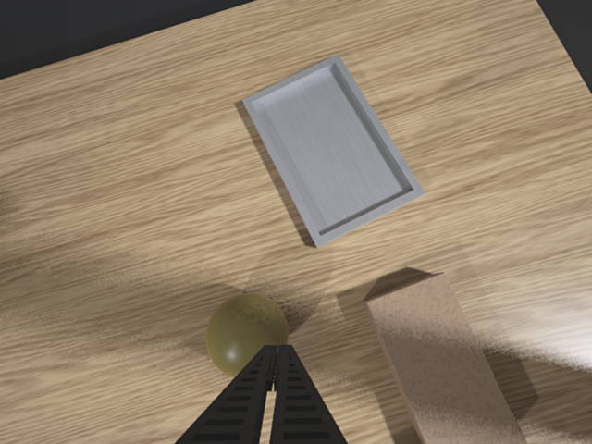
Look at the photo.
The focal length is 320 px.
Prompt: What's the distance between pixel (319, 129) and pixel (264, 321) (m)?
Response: ~0.169 m

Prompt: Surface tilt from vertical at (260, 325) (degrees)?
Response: ~56 degrees

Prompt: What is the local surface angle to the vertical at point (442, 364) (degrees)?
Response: ~90 degrees

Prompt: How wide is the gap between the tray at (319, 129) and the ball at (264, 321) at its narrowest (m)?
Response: ~0.054 m

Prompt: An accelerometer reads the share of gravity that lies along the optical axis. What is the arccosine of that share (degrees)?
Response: ~14 degrees

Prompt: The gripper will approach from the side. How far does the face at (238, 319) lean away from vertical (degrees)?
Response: ~66 degrees

